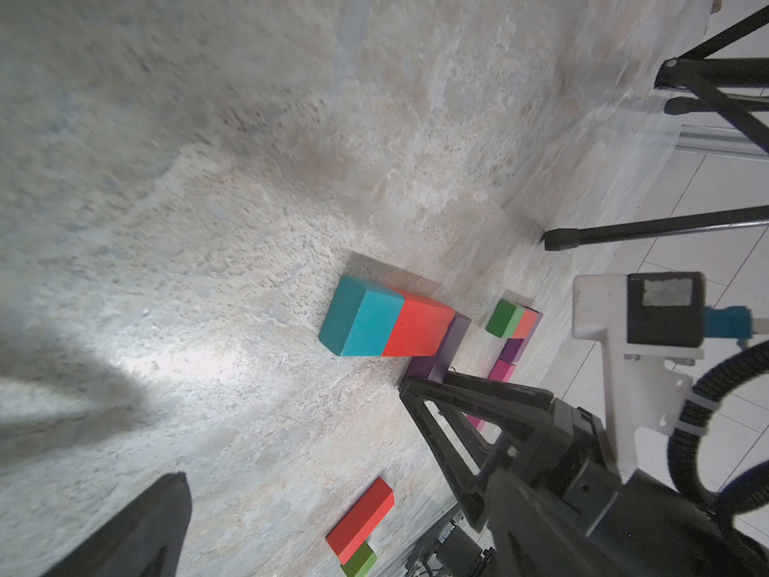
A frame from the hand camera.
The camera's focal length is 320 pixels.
Give me the side offset to the teal block at column 364, row 311, measured from the fingertips. Answer in mm.

9 mm right

Give me the side offset to the orange-red block at column 425, row 317, measured from the fingertips.
[A] 43 mm left
[B] 43 mm right

B

Give me the side offset to the green block at column 508, row 313, measured from the fingertips.
[A] 146 mm left
[B] 146 mm right

B

Give me the side offset to the purple block at column 427, row 367, measured from the fingertips.
[A] 55 mm right
[B] 55 mm left

A

Give me the side offset to the red bar block at column 373, row 506, measured from the fingertips.
[A] 26 mm left
[B] 26 mm right

B

Would a 20 mm advance of the TCP along its approach vector fall short of the teal block at column 364, row 311?
[A] No
[B] Yes

B

